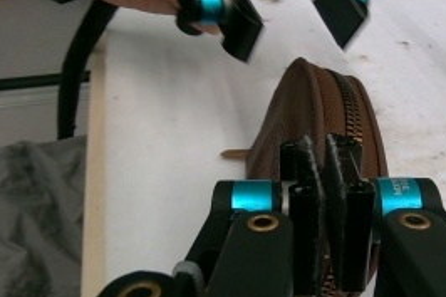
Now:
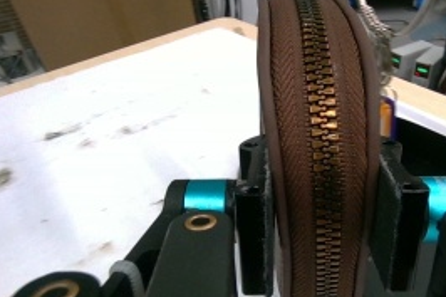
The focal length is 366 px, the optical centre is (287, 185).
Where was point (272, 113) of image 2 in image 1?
moved
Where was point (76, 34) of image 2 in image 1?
out of view
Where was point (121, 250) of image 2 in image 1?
[375, 63]
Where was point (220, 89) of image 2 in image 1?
out of view
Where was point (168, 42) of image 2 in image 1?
out of view
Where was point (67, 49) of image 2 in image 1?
out of view
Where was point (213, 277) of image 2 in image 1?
on the gripper
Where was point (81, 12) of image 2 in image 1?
out of view
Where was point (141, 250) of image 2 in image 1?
on the gripper
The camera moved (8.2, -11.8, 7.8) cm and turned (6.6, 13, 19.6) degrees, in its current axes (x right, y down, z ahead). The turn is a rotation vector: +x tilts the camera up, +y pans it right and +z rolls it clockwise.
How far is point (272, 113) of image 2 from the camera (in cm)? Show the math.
Match in image 1: it moved, so can't triangulate
Depth by eye ≈ 9.0 cm
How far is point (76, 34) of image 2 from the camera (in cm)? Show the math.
Match in image 1: out of view, so can't triangulate
Depth by eye ≈ 155.7 cm
